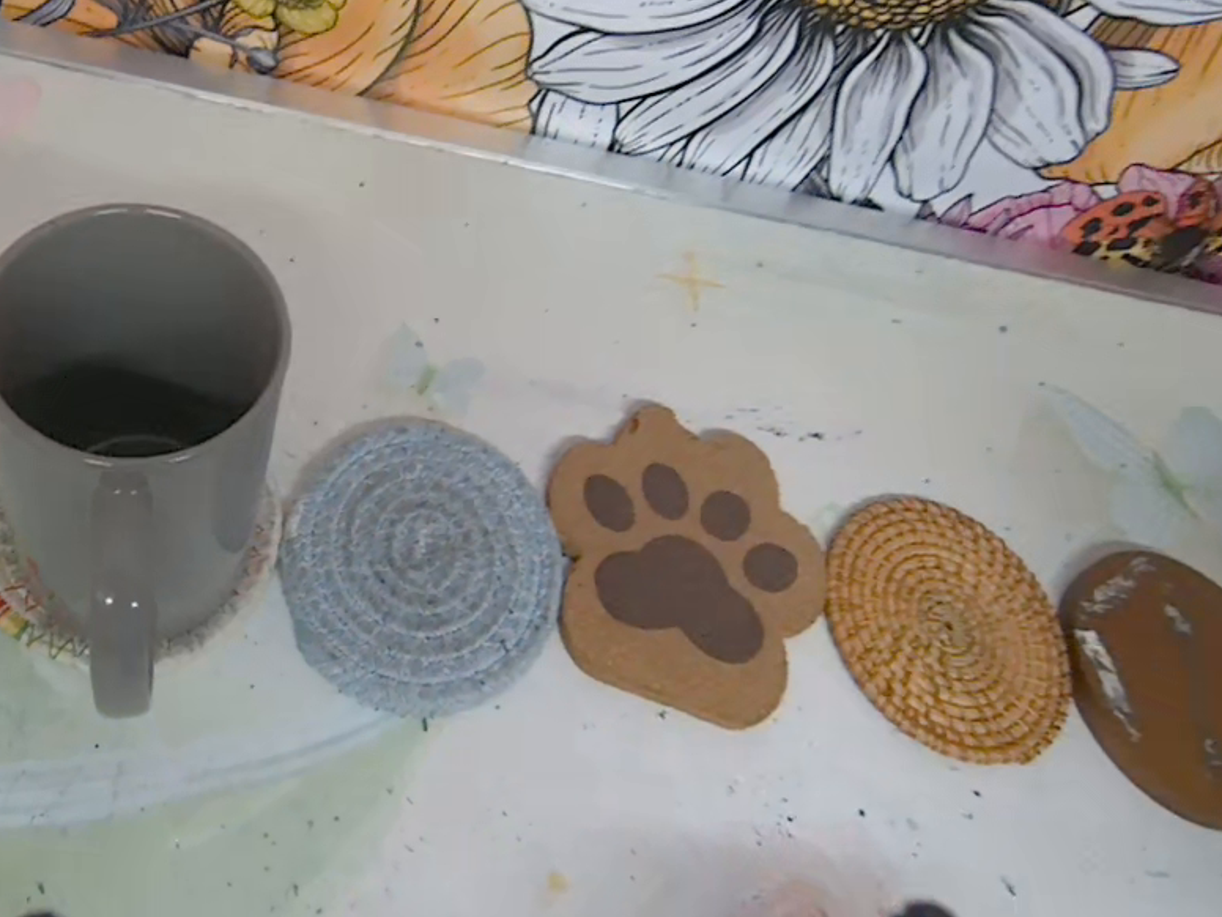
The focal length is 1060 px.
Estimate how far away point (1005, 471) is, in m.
0.50
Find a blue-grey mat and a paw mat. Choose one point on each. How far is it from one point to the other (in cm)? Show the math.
Blue-grey mat: pixel (419, 566), depth ≈ 39.1 cm
Paw mat: pixel (684, 566), depth ≈ 41.9 cm
Offset across the image ≈ 10.3 cm
Depth offset = 41.9 - 39.1 = 2.8 cm
Total distance = √(offset across the image² + depth offset²) = √(10.3² + 2.8²) = 10.7 cm
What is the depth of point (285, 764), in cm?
34.6
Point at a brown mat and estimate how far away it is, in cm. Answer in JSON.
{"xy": [1180, 687], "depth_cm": 43.9}
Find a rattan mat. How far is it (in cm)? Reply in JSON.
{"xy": [947, 632], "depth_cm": 43.6}
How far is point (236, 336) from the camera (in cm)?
31.6
